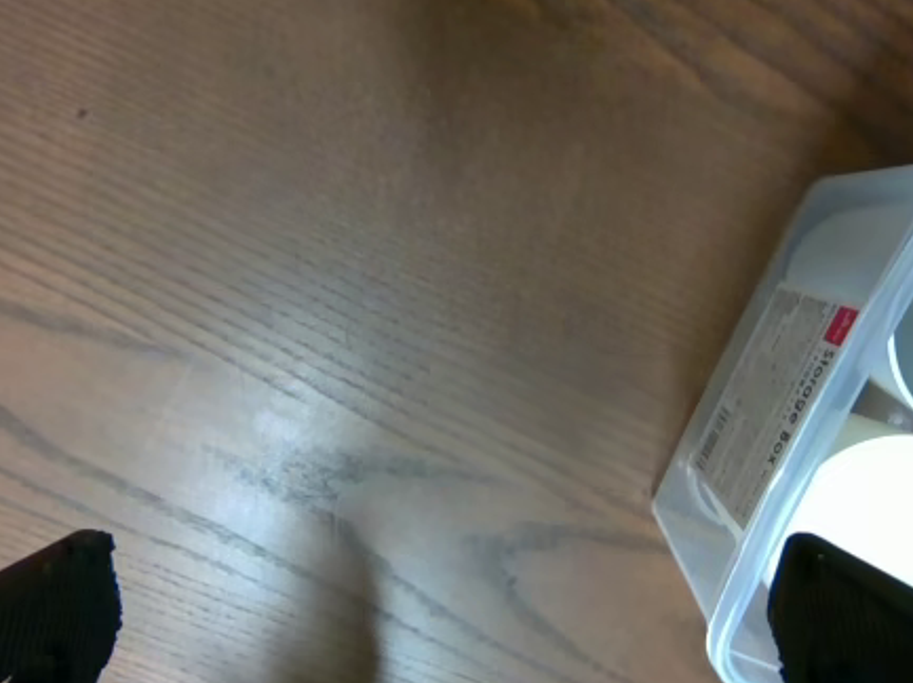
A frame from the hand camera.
Question: Measured only along the gripper's pointing direction, how far away from the fingertips is the container at pixel (810, 348)?
Answer: 4.9 inches

Question: Measure the sideways offset of the container at pixel (810, 348) from the jaws.
Answer: Right: 4.8 inches

